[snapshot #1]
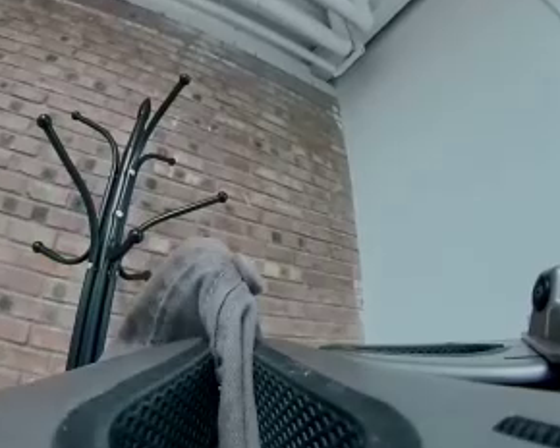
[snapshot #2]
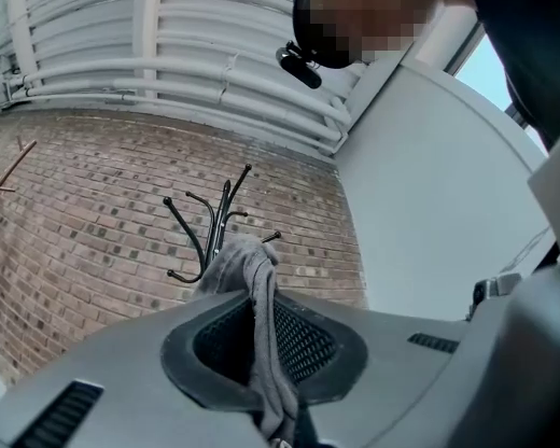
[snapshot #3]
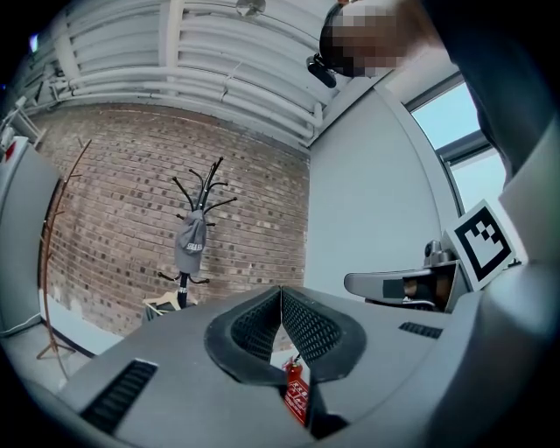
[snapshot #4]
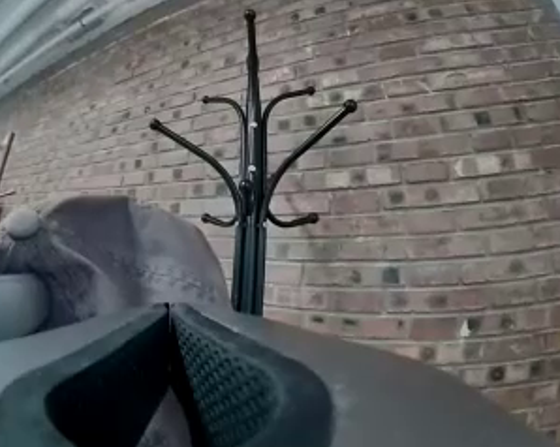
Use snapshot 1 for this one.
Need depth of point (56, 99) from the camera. 686 millimeters.
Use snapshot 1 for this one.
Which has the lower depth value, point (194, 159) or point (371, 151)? Point (194, 159).
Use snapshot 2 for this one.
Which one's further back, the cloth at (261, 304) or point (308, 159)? Point (308, 159).
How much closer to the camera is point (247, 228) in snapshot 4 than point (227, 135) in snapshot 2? 657 millimeters.
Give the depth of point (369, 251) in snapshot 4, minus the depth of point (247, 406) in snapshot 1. 639 millimeters.
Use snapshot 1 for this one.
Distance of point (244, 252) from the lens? 921 millimeters.
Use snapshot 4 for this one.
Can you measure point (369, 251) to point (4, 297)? 725 millimeters.
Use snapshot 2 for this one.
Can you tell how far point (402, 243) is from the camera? 882 millimeters.
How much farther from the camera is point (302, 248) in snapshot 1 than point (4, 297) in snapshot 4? 1005 millimeters.
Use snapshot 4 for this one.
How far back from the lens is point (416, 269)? 697 millimeters.
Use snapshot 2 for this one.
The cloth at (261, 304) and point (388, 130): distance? 1528 millimeters.
